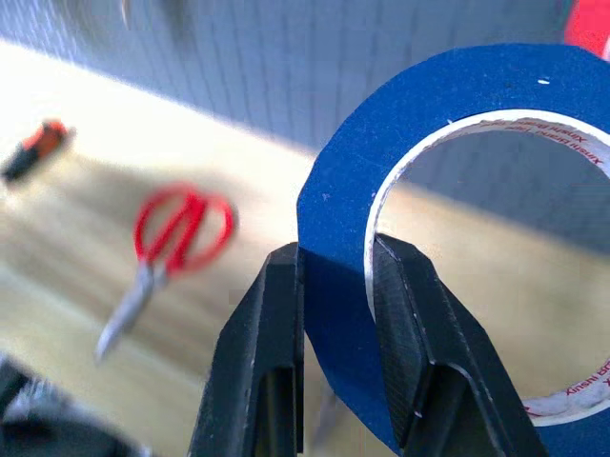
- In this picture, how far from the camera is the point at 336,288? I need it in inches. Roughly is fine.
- Roughly 4 inches.
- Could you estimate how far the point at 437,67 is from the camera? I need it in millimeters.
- Roughly 101 millimeters.
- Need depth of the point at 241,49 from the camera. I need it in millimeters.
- Roughly 331 millimeters.
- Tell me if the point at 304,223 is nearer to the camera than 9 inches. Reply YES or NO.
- YES.
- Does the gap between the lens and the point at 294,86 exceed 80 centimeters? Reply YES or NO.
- NO.
